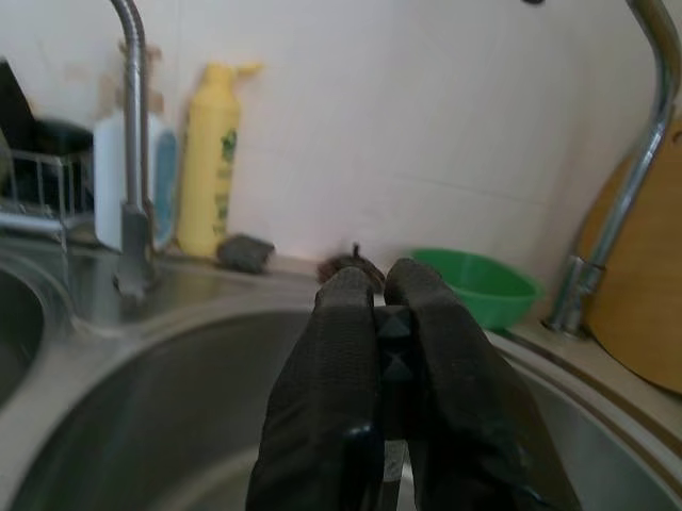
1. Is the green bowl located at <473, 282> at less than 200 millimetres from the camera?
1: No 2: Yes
1
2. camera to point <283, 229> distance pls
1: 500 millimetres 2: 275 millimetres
1
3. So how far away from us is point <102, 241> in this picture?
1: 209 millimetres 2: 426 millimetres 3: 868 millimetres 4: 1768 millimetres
2
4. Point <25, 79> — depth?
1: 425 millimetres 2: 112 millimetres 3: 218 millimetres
1
